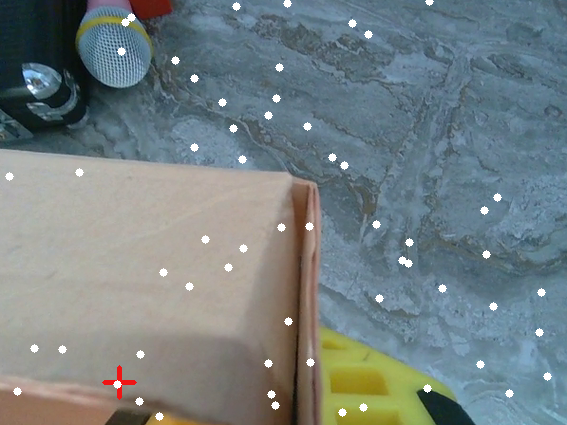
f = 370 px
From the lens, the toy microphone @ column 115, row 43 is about 10 in away.
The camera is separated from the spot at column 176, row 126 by 11 in.
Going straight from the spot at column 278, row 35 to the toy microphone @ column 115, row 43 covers 5 in.
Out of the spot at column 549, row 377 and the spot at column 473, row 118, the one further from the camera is the spot at column 473, row 118.
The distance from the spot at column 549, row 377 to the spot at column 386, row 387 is 10 in.
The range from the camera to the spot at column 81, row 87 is 10 in.
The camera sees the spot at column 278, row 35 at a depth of 12 in.
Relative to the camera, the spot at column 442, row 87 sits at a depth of 12 in.
